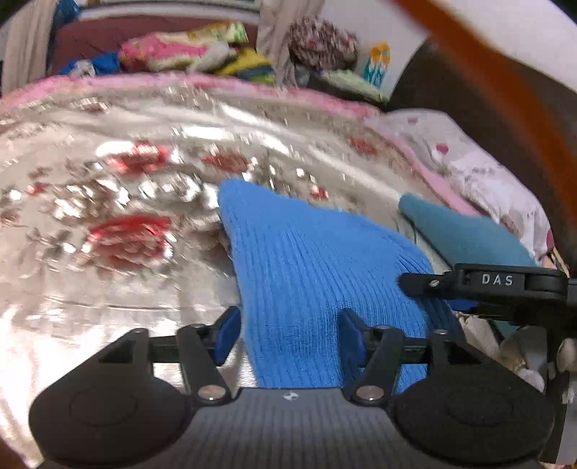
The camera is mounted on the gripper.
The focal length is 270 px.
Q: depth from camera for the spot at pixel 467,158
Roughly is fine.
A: 598mm
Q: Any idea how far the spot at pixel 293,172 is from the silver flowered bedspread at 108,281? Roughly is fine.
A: 326mm
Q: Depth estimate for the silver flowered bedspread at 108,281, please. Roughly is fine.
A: 176mm
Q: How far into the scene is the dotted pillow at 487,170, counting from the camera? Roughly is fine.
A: 560mm
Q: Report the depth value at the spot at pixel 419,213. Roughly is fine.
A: 380mm
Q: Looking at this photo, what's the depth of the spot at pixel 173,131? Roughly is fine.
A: 408mm
